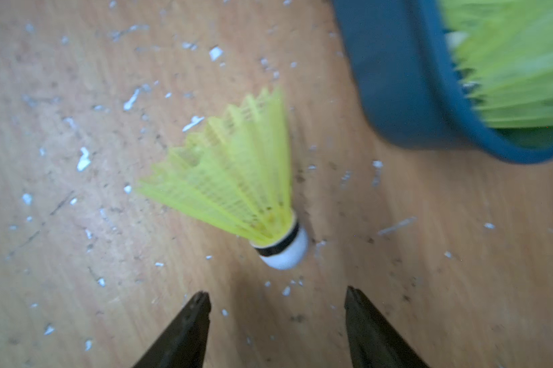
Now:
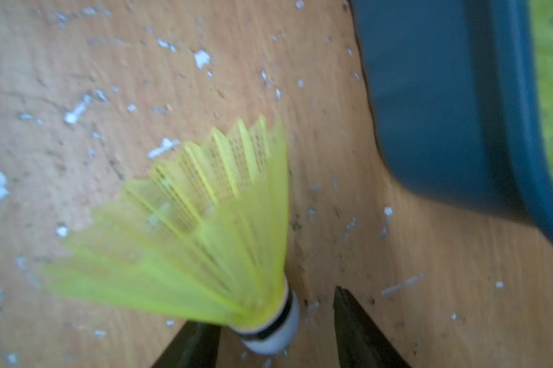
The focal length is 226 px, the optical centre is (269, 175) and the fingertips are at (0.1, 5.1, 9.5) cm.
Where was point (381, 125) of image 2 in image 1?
[362, 91]
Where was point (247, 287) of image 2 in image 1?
[264, 216]
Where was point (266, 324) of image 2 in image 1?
[280, 241]
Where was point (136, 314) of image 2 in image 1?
[183, 250]
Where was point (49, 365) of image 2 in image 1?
[126, 287]
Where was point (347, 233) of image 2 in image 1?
[343, 183]
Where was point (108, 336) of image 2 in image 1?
[165, 266]
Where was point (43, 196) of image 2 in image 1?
[113, 163]
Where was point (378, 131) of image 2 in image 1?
[361, 97]
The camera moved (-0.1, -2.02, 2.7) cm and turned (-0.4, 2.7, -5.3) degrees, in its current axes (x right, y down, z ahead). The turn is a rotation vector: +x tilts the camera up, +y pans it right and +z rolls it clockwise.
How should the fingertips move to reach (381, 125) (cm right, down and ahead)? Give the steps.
In image 1: (362, 91)
Lens distortion: small, but non-square pixels can throw off triangulation
Depth ≈ 10.7 cm
Right of the camera ≈ 5.3 cm
Down from the camera ≈ -2.2 cm
Offset = (right, down, depth) - fingertips = (5.3, -2.2, 10.7) - (0.1, 5.1, 9.5) = (5.2, -7.3, 1.2) cm
Would the fingertips close on that exact spot? no
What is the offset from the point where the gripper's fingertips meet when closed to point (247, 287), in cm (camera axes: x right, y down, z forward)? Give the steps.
In image 1: (264, 216)
Lens distortion: small
With the camera's turn undone = (264, 216) rotated by (0.4, -2.7, 5.3) degrees = (250, 213)
Disparity in y = 213 - 287 = -74 px
Pixels from centre = 213 - 175 = 38 px
Depth = (focal length · move down - pixels from centre · move ahead) / disparity = (226 · (-2.02) - 38 · 2.7) / (-74) = (-456.52 - 102.6) / (-74) = -559.12 / (-74) = 7.6 cm
Right of the camera ≈ -0.8 cm
Down from the camera ≈ 3.5 cm
Offset = (right, down, depth) - fingertips = (-0.8, 3.5, 7.6) - (0.1, 5.1, 9.5) = (-0.9, -1.6, -1.9) cm
Would the fingertips close on that exact spot? no
